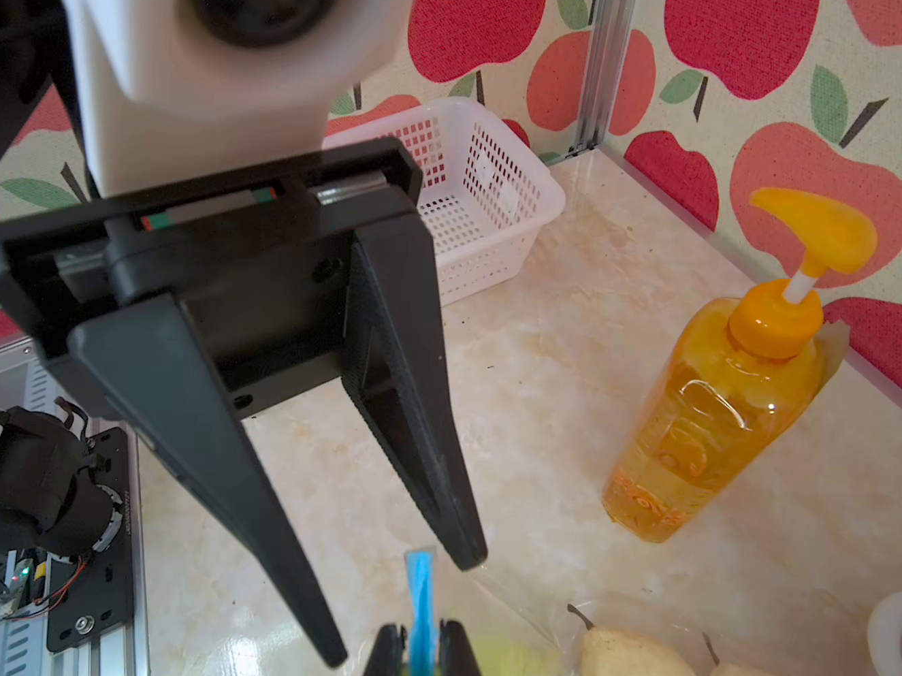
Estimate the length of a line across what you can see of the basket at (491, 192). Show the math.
Real span ≈ 24.6 cm
Edge pixels: (402, 111), (519, 269)
Span in pixels = √((519 - 402)² + (269 - 111)²) = 197 px
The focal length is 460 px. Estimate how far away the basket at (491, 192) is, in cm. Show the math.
Depth = focal length · real span / span in pixels = 460 · 24.6 / 197 = 57.4 cm
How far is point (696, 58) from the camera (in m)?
0.541
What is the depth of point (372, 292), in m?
0.105
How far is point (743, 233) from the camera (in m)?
0.566
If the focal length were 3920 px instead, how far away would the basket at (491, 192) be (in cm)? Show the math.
Depth = focal length · real span / span in pixels = 3920 · 24.6 / 197 = 489.5 cm
